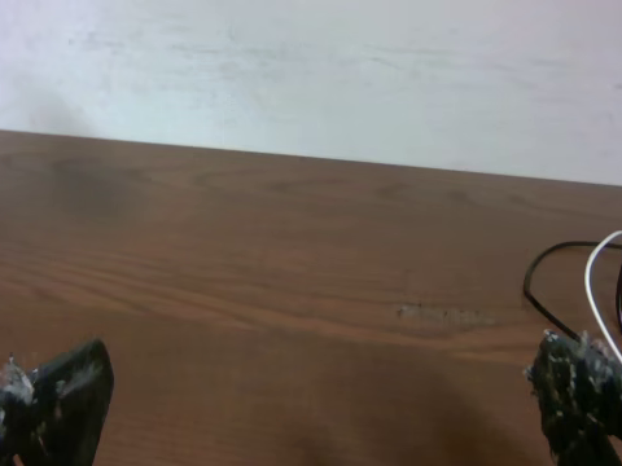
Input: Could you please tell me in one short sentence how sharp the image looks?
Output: The image looks somewhat soft and slightly blurry.
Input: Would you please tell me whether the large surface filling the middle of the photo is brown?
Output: Yes, it is brown.
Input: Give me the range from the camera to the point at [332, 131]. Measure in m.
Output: Approx. 0.599 meters.
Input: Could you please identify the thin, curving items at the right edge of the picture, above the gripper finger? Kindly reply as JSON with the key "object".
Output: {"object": "cables"}
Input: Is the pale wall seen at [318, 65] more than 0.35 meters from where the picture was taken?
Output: Yes.
